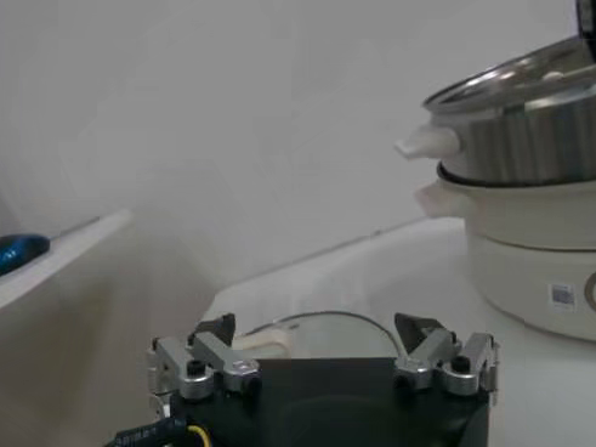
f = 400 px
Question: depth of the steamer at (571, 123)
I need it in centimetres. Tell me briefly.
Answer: Roughly 25.9cm from the viewpoint.

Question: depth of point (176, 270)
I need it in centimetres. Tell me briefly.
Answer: Roughly 76.1cm from the viewpoint.

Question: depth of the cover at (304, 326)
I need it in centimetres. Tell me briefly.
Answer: Roughly 51.6cm from the viewpoint.

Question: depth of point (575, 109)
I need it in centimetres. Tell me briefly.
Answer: Roughly 25.4cm from the viewpoint.

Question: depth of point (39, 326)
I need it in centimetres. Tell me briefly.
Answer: Roughly 80.3cm from the viewpoint.

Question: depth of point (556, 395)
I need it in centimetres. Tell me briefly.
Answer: Roughly 29.3cm from the viewpoint.

